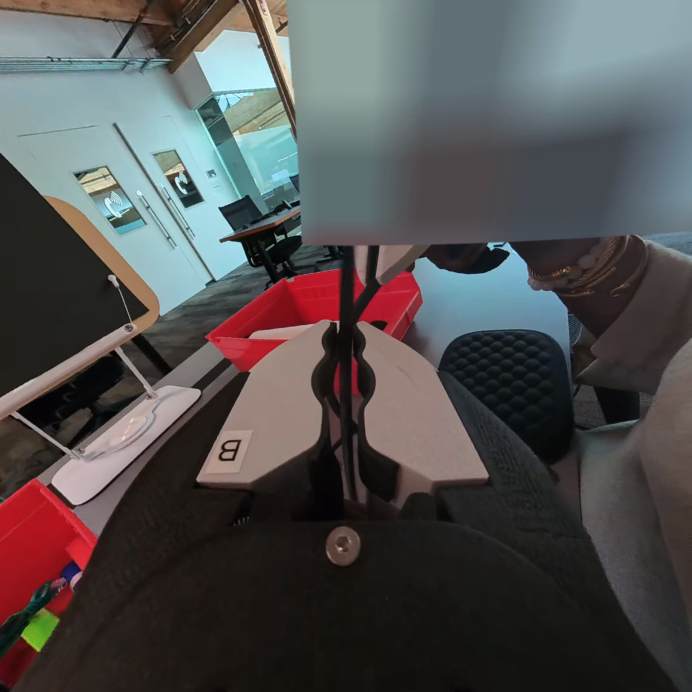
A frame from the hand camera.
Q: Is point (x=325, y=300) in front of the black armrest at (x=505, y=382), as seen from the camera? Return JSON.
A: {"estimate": false}
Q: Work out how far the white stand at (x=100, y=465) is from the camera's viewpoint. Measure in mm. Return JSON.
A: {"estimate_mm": 462}
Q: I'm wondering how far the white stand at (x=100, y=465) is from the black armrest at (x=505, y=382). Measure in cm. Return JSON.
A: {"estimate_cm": 59.9}
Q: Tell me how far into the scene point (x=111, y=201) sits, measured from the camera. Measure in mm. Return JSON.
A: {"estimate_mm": 3925}
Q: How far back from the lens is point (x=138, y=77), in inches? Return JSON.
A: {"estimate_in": 162.3}
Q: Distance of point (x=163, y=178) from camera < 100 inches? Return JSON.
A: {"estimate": false}
